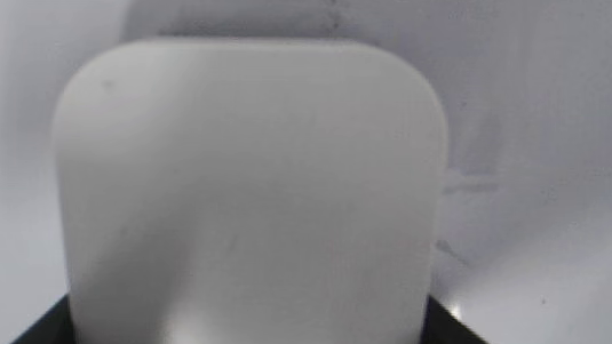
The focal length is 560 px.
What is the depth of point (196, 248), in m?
0.094
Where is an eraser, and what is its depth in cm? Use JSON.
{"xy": [248, 245], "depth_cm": 9.4}
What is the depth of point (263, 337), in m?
0.099
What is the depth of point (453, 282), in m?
0.134
